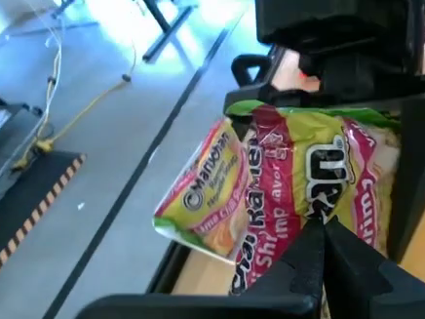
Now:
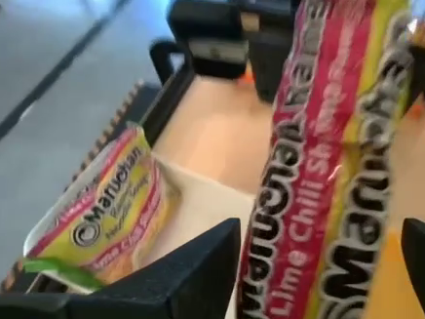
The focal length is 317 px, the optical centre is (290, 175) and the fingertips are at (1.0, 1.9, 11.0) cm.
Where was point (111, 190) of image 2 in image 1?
[208, 166]
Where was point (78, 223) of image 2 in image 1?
[186, 191]
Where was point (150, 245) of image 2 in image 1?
[244, 218]
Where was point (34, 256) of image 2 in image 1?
[158, 215]
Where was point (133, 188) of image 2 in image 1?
[225, 167]
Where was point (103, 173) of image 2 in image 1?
[201, 154]
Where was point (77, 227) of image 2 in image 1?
[186, 194]
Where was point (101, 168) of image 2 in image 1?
[200, 151]
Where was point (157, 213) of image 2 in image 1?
[246, 189]
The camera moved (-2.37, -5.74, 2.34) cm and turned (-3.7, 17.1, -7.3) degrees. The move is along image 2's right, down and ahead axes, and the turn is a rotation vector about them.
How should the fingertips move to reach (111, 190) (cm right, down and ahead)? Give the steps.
In image 1: (208, 166)
Lens distortion: small
Corrected for the turn = (208, 166) rotated by (3.7, -17.1, 7.3) degrees = (98, 124)
Parallax in y = 124 - 190 = -66 px
Pixels from centre = 124 - 175 = -51 px
Depth = (focal length * move down - pixels from centre * move ahead) / parallax = (317 * (-5.74) - (-51) * 2.34) / (-66) = (-1819.58 - (-119.34)) / (-66) = -1700.24 / (-66) = 25.8 cm
Right of the camera ~ -14.7 cm
Down from the camera ~ 1.3 cm
From the fingertips = (right, down, depth) - fingertips = (-14.7, 1.3, 25.8) - (1.0, 1.9, 11.0) = (-15.7, -0.6, 14.8) cm
Between the fingers? no
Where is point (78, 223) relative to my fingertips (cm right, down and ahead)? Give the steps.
In image 1: (186, 191)
Lens distortion: small
Corrected for the turn = (186, 191) rotated by (3.7, -17.1, 7.3) degrees = (66, 149)
Parallax in y = 149 - 223 = -74 px
Pixels from centre = 149 - 175 = -26 px
Depth = (focal length * move down - pixels from centre * move ahead) / parallax = (317 * (-5.74) - (-26) * 2.34) / (-74) = (-1819.58 - (-60.84)) / (-74) = -1758.74 / (-74) = 23.8 cm
Right of the camera ~ -16.1 cm
Down from the camera ~ 3.7 cm
From the fingertips = (right, down, depth) - fingertips = (-16.1, 3.7, 23.8) - (1.0, 1.9, 11.0) = (-17.1, 1.8, 12.8) cm
Between the fingers? no
